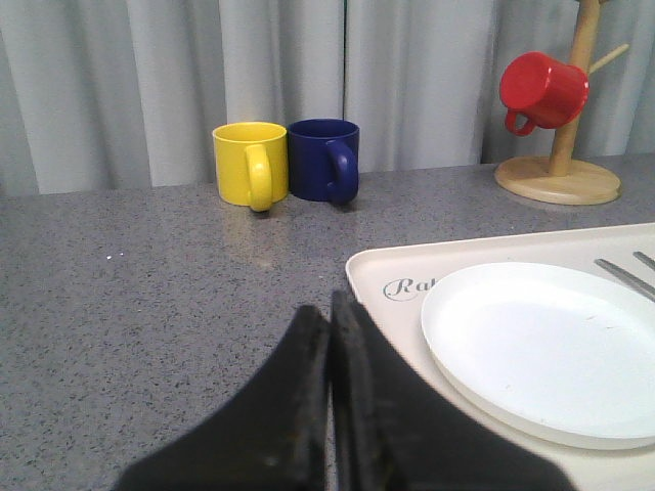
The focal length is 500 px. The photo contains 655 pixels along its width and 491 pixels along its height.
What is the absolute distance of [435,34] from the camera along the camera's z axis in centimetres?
64.3

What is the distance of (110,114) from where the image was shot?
25.44 inches

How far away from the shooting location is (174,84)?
0.618 metres

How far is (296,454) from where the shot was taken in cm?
6.2

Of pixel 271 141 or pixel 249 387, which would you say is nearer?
pixel 249 387

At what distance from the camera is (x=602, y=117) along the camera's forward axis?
0.739 m

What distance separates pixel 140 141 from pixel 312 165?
0.238m

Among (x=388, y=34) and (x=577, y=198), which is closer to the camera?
(x=577, y=198)

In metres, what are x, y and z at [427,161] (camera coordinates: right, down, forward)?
(0.141, -0.088, 0.718)

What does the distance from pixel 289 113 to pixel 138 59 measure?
0.195 m

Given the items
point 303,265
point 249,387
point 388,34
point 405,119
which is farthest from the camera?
point 405,119

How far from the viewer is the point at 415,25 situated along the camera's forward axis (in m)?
0.643

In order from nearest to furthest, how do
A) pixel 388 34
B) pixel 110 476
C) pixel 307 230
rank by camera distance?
pixel 110 476, pixel 307 230, pixel 388 34

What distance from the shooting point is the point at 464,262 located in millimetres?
478

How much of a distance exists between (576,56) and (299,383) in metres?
0.618

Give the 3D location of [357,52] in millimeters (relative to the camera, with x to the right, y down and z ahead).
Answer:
(36, -212, 628)

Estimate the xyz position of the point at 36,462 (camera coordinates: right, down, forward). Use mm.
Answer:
(-164, 135, 284)

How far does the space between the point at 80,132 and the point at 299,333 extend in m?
0.617

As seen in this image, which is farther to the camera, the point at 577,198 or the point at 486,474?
the point at 577,198

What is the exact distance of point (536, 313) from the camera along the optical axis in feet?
1.323

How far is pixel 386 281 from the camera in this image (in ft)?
1.475

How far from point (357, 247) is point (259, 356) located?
0.184 meters

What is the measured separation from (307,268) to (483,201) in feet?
0.856
